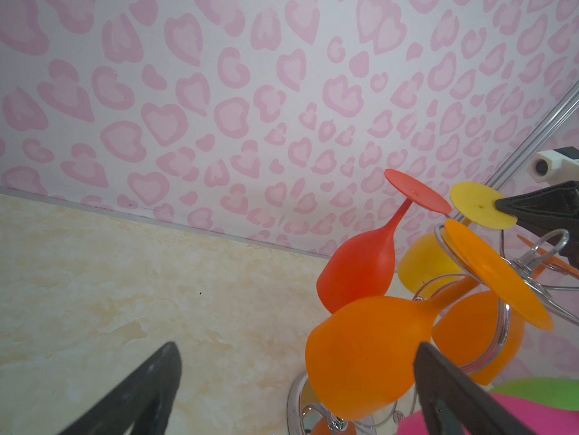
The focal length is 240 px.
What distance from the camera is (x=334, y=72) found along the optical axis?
0.475 m

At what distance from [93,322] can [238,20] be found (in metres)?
0.466

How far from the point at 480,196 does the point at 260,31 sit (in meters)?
0.408

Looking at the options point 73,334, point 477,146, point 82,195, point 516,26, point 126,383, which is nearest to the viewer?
point 126,383

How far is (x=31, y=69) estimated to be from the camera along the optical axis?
360 mm

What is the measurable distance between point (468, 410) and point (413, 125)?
0.638 m

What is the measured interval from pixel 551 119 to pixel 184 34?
0.937 meters

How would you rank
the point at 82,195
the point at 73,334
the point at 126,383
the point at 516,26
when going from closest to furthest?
the point at 126,383, the point at 73,334, the point at 82,195, the point at 516,26

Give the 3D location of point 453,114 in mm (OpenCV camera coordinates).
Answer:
(412, -241, 599)

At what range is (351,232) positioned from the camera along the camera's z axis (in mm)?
736

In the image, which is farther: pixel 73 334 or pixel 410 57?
pixel 410 57

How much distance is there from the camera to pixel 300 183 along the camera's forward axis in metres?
0.593

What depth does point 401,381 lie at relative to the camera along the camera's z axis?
0.193 metres

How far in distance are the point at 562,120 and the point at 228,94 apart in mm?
885

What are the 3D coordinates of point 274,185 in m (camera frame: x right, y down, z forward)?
(-0.034, -0.071, 0.575)

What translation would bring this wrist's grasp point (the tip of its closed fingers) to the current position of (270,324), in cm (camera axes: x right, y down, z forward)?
(-3.7, 13.4, 35.7)

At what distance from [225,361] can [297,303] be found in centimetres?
19.5

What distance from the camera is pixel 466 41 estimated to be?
0.510m

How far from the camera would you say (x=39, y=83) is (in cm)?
37.1

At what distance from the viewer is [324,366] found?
0.225 meters

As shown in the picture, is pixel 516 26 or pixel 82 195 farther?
pixel 516 26

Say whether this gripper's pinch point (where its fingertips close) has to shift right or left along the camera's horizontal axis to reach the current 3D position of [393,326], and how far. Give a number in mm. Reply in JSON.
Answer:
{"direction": "right", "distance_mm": 83}

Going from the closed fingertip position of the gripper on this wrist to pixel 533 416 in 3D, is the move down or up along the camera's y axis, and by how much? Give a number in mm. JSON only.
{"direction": "down", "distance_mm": 71}

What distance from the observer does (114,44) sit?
1.209 feet

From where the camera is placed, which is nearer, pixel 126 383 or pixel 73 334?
pixel 126 383

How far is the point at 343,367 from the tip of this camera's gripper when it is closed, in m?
0.143

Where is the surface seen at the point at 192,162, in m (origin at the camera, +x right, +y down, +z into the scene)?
(-0.195, -0.104, 0.496)
